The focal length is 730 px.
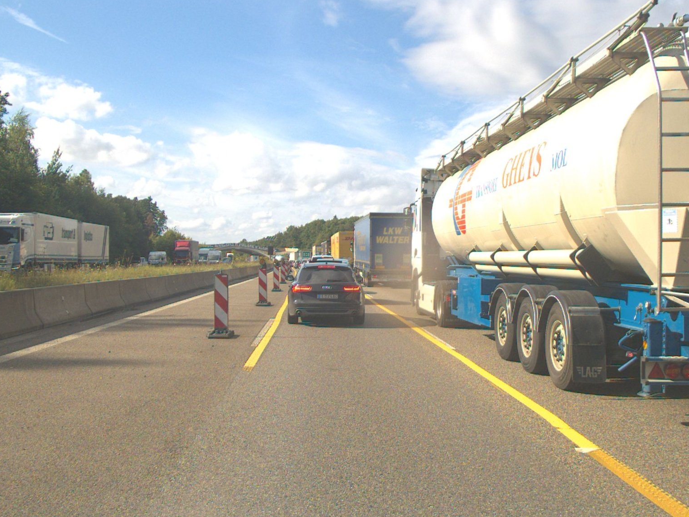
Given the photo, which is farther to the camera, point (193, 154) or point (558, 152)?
point (193, 154)

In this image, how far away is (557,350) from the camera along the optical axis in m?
9.04

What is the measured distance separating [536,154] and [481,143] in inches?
150

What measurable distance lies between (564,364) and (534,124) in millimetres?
4085

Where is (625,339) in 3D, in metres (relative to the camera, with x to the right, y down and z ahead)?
(3.17, 0.87, 8.25)

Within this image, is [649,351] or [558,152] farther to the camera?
[558,152]

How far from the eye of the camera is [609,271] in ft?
26.6

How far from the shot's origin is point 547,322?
9429 mm

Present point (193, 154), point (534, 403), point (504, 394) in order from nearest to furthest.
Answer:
point (534, 403) → point (504, 394) → point (193, 154)

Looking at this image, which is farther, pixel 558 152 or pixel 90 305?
pixel 90 305

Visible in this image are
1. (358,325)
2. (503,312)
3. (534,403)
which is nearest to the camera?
(534,403)

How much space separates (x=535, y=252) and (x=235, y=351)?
5.11 metres

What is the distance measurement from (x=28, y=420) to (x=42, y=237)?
140 feet

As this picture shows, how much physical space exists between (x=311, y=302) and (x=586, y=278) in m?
8.67

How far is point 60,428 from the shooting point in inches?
253

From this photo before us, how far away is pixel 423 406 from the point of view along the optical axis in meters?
7.68

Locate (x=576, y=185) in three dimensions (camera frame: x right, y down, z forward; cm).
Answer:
(262, -79, 827)

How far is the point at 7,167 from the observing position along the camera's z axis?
65.7 metres

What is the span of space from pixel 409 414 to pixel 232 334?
7666 millimetres

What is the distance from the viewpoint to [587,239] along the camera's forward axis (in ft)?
28.2

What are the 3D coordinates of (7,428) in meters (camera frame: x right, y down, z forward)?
(-3.01, 1.45, 6.49)

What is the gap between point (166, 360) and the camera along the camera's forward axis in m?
11.0

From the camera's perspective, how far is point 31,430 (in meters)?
6.47
